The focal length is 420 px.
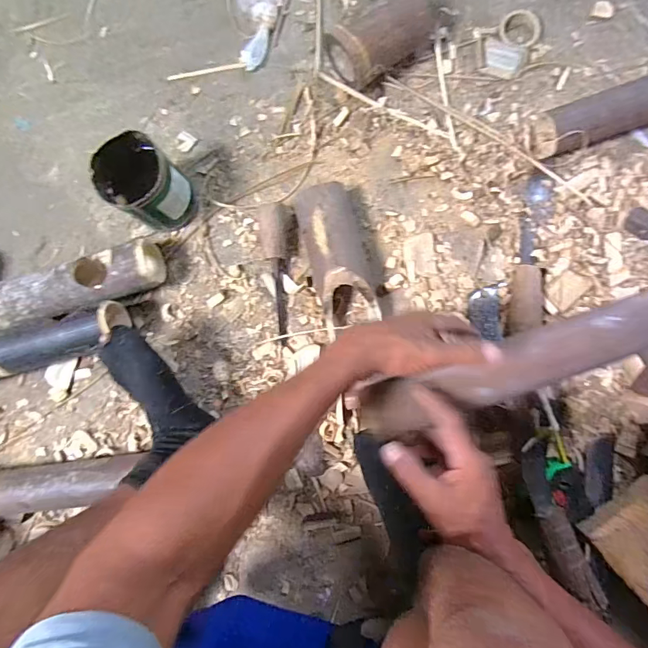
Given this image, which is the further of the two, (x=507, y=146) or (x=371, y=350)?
(x=507, y=146)

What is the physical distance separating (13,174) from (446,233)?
0.706 m

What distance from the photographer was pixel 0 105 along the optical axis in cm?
70.9

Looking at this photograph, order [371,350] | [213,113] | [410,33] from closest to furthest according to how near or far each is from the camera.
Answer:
1. [371,350]
2. [410,33]
3. [213,113]

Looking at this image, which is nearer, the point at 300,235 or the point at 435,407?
the point at 435,407

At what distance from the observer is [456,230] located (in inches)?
23.89

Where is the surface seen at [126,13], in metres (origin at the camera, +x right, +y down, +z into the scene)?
(-0.321, -0.505, 0.685)

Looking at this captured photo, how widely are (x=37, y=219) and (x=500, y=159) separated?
2.376 ft

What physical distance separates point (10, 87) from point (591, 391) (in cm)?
101.9

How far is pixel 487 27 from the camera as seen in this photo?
61.4 cm

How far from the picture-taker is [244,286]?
638mm

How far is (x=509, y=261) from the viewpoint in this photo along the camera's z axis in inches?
23.17

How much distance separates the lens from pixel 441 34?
62.5cm

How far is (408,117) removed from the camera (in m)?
0.621

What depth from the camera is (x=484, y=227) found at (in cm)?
60.0

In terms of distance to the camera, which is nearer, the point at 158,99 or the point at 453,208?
the point at 453,208

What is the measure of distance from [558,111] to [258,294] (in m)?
0.475

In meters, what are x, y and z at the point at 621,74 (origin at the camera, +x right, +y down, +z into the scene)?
(0.421, -0.354, 0.596)

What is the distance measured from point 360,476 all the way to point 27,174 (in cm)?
70.5

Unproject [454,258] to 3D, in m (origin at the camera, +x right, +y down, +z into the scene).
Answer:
(0.188, -0.095, 0.605)

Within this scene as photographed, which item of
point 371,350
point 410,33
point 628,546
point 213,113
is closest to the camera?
point 371,350

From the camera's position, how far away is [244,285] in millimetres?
637

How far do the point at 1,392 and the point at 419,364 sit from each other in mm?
679
